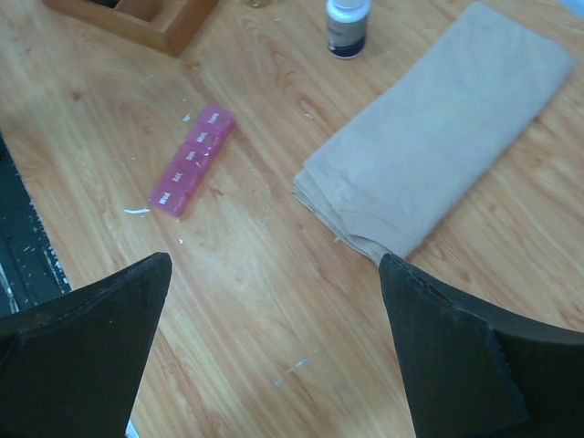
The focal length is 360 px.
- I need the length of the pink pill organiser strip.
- 14.1 cm
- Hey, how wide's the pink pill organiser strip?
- 4.2 cm
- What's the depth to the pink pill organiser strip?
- 41.9 cm
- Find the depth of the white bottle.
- 40.1 cm
